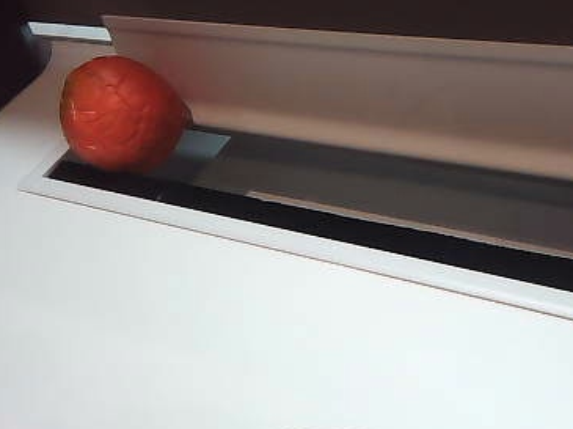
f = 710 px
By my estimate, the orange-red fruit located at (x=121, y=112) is 445mm from the camera.
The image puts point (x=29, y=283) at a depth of 425mm.
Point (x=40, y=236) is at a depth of 455mm.
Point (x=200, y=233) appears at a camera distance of 413mm.
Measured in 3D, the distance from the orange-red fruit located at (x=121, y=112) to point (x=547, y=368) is 289mm.
